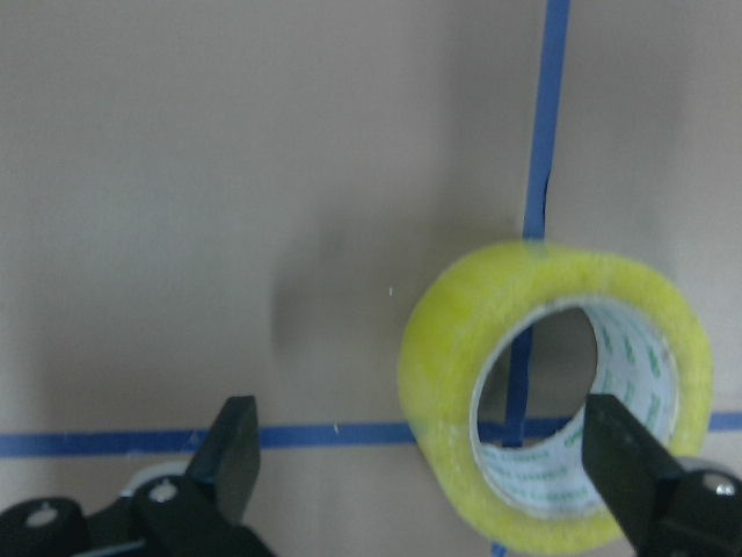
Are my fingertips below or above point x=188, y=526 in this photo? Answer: above
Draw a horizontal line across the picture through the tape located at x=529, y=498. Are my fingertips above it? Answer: yes
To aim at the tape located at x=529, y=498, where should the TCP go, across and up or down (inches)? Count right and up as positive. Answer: [1.7, -2.1]
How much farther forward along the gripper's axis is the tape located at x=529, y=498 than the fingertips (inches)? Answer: 1.4
